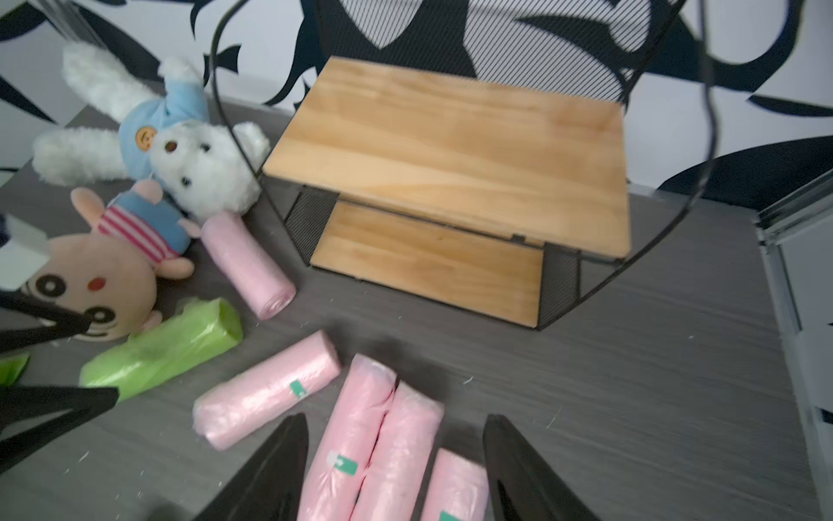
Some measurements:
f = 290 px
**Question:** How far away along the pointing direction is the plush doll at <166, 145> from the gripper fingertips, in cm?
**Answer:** 29.3 centimetres

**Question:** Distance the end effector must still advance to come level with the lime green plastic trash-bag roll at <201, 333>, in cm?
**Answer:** 18.0 centimetres

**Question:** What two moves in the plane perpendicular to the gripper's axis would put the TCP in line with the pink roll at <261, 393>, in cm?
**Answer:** Left 13.7 centimetres, down 14.4 centimetres

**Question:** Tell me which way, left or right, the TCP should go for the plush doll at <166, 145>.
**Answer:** Left

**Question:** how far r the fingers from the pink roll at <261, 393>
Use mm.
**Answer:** 241 millimetres

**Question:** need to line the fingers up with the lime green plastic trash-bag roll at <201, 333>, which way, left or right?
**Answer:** Left

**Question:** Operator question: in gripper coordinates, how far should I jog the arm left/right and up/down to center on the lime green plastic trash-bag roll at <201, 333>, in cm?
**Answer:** Left 21.2 centimetres, down 11.1 centimetres

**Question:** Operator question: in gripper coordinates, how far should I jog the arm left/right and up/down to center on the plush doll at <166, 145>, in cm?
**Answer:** Left 27.4 centimetres, up 5.1 centimetres

